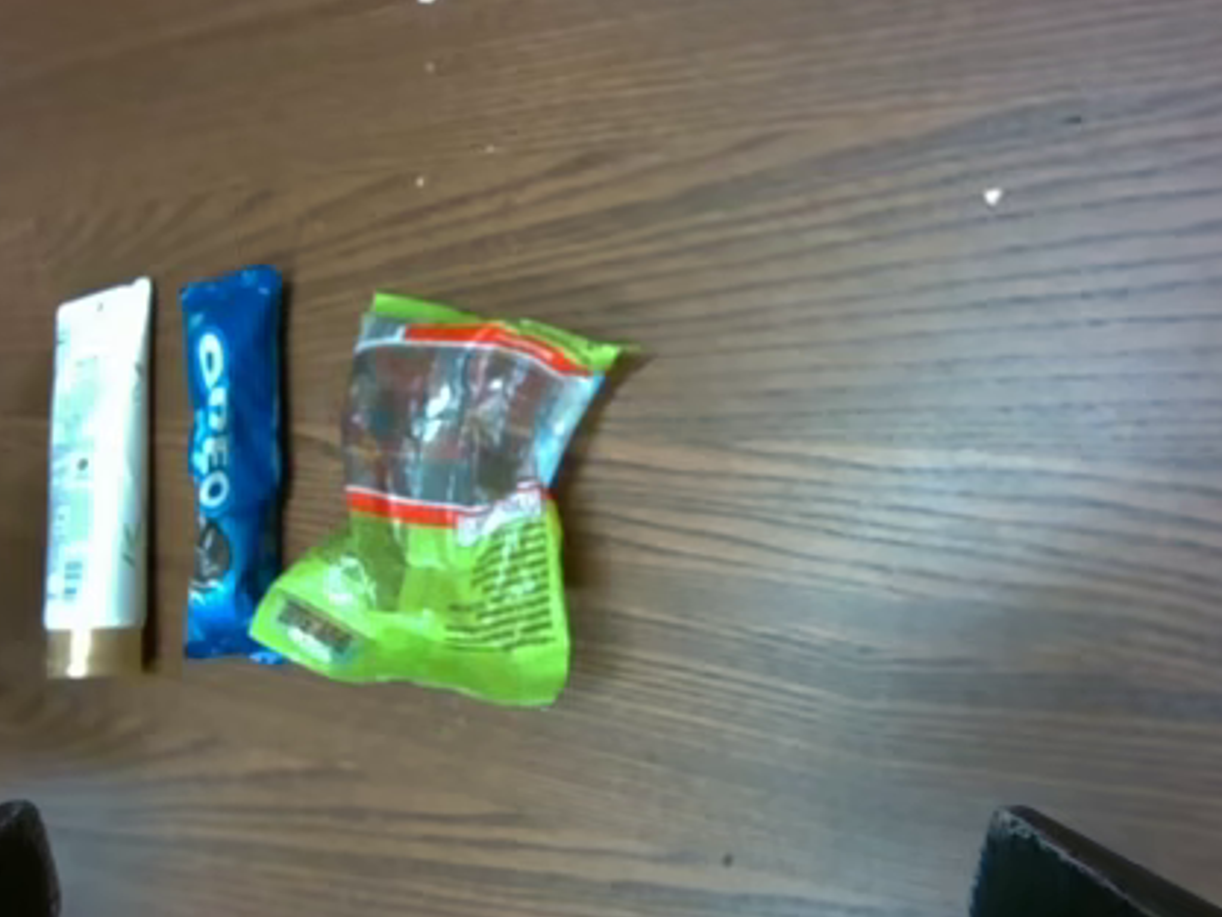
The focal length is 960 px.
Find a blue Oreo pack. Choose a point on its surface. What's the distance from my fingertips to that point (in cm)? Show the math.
Where the fingertips would meet: pixel (506, 856), depth ≈ 9.5 cm
Blue Oreo pack: pixel (233, 304), depth ≈ 46.4 cm
Forward = object depth - fingertip depth = 46.4 - 9.5 = 36.9 cm
Right of the fingertips ≈ -13.4 cm
Down from the fingertips ≈ -13.4 cm
Straight-line distance = sqrt(forward^2 + right^2 + down^2) = sqrt(36.9^2 + (-13.4)^2 + (-13.4)^2) = 41.5 cm
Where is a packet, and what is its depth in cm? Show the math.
Pixel: (421, 598)
Opposite edges: (406, 677), (473, 319)
Span in the image = sqrt((473 - 406)^2 + (677 - 319)^2) = 364 px
Actual span ≈ 14.9 cm
Depth = focal length * actual span / span in the image = 960 * 14.9 / 364 = 39.3 cm
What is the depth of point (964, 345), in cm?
33.4
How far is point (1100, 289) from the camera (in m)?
0.315
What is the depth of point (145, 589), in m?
0.512
